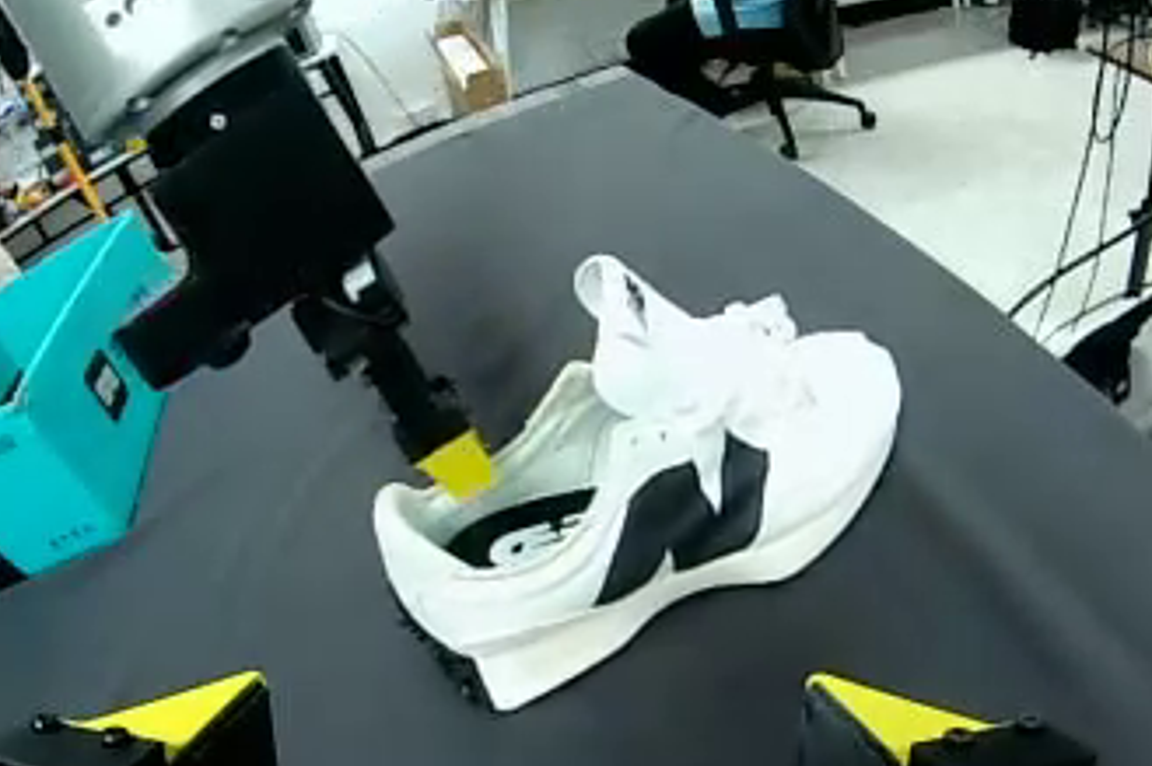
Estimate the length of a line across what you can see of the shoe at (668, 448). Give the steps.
Physical size ~ 24.5 cm
Edges: (460, 681), (787, 316)
Size in pixels = sqrt((787 - 460)**2 + (681 - 316)**2) = 490 px
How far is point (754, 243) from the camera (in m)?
0.592
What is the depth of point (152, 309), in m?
0.228
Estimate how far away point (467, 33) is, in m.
2.881
